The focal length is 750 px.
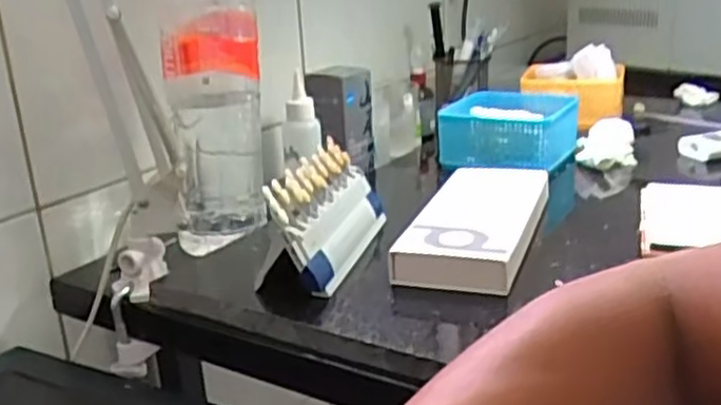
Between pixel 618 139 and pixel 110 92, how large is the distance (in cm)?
53.2

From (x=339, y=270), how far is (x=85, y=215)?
30.2 centimetres

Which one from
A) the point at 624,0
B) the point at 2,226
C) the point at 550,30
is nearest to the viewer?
the point at 2,226

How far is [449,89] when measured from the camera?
45.33 inches

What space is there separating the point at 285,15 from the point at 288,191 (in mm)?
371

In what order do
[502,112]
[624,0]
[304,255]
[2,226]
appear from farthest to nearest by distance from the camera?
[624,0] → [502,112] → [2,226] → [304,255]

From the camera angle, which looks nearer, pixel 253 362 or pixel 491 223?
pixel 253 362

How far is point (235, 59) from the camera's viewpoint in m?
0.64

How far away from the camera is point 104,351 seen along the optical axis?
630mm

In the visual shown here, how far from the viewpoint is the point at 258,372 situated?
1.783 ft

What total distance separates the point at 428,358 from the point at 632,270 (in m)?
0.14

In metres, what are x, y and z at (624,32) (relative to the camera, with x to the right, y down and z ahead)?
(0.461, -0.297, 1.307)

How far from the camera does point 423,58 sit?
1085 mm

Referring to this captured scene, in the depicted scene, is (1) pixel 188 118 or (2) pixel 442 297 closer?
(2) pixel 442 297

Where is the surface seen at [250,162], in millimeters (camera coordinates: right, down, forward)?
(-112, -40, 761)

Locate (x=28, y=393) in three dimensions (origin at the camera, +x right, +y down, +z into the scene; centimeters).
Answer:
(-25.7, 14.8, 58.0)

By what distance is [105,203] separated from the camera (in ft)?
2.43

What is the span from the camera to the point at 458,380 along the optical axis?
12.96 inches

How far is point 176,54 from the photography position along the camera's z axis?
24.51 inches

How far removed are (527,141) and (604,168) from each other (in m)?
0.09

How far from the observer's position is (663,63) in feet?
3.99
